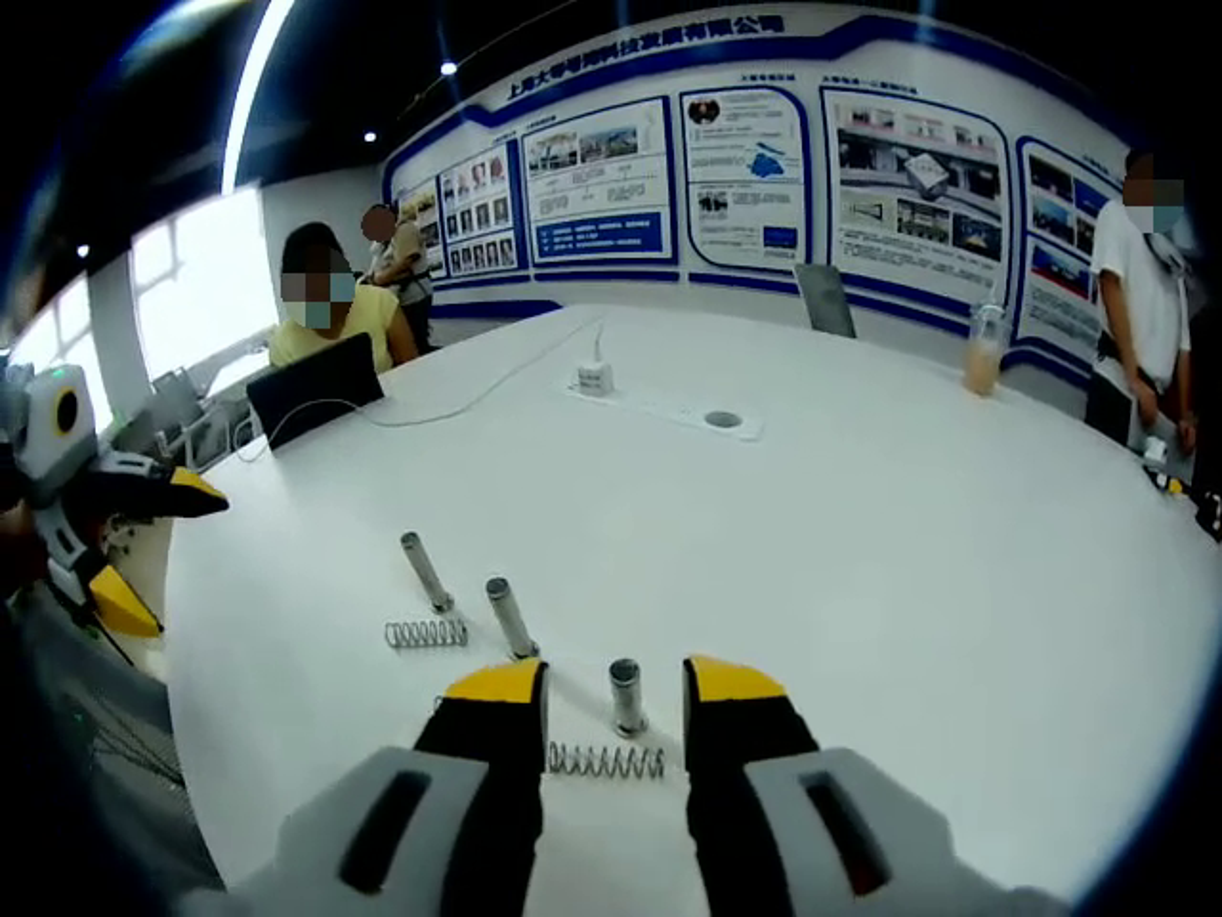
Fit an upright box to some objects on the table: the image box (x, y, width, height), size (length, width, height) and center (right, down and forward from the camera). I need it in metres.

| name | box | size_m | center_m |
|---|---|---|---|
| metal cylindrical pin | [609, 659, 38, 78] | [0.013, 0.009, 0.058] | [0.008, 0.104, 0.147] |
| metal cylindrical pin | [485, 577, 53, 82] | [0.013, 0.010, 0.058] | [-0.048, 0.084, 0.187] |
| metal cylindrical pin | [401, 531, 53, 82] | [0.014, 0.007, 0.057] | [-0.109, 0.071, 0.217] |

